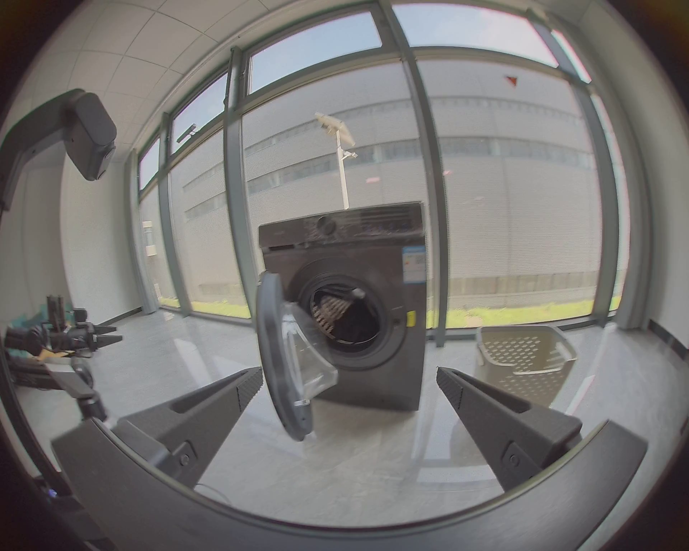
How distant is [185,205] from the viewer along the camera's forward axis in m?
1.67

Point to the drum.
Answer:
(344, 316)

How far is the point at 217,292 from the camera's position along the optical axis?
180.6cm

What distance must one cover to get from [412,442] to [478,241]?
1062mm

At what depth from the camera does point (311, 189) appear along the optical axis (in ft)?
3.98

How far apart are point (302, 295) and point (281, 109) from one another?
1.49 metres

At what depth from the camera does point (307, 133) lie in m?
1.12

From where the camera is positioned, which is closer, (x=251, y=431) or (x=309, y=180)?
(x=251, y=431)

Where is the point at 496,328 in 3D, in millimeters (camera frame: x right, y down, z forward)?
(616, 218, 615)

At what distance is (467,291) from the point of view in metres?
1.05

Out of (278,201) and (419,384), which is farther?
(278,201)

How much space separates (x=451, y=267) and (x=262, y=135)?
171.4 centimetres

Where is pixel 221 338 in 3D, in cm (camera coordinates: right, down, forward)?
(-113.2, 58.5, 146.3)

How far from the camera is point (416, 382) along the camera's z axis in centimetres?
61.5

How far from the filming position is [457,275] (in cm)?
103.5

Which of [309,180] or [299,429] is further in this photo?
[309,180]

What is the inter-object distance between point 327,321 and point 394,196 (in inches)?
32.76

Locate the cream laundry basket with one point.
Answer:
[524,354]

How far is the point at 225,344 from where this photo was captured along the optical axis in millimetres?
1366

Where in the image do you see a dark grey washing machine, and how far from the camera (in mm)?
(360, 237), 537 mm
